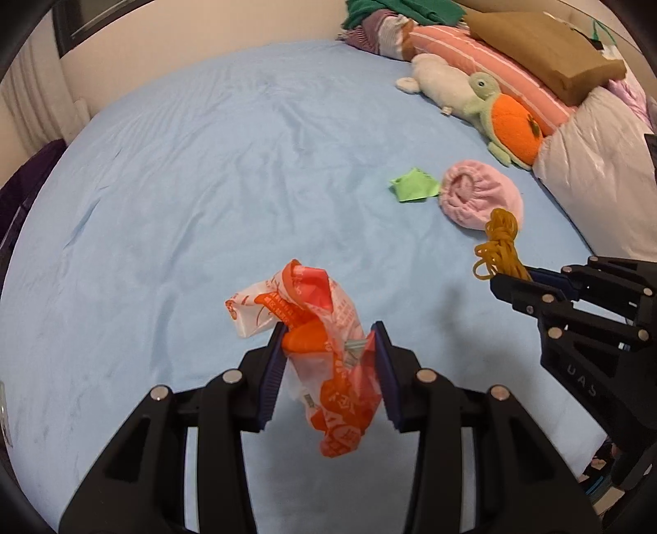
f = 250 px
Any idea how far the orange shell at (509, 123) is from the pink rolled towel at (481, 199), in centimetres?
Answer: 27.0 centimetres.
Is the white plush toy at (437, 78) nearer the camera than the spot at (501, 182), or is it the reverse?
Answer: The spot at (501, 182).
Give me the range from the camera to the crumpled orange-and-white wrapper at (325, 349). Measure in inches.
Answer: 3.9 inches.
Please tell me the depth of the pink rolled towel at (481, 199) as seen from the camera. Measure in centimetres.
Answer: 25.2 centimetres.
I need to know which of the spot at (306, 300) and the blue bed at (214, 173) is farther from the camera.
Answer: The blue bed at (214, 173).
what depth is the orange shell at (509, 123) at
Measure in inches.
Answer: 13.1 inches.
